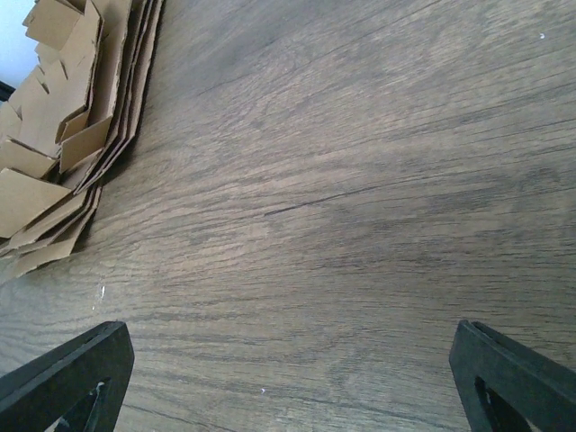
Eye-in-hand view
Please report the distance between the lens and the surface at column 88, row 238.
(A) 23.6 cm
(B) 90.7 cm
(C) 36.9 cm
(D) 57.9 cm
(C) 36.9 cm
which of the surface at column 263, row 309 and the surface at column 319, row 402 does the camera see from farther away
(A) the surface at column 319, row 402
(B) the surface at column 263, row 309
(B) the surface at column 263, row 309
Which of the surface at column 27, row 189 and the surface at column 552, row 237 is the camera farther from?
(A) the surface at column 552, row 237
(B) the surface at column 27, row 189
(B) the surface at column 27, row 189
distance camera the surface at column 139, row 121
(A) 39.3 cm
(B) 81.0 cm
(A) 39.3 cm
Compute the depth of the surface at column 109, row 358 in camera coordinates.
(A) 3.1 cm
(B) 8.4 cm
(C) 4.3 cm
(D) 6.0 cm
(B) 8.4 cm
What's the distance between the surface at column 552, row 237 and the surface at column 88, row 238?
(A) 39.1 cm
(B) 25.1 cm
(A) 39.1 cm
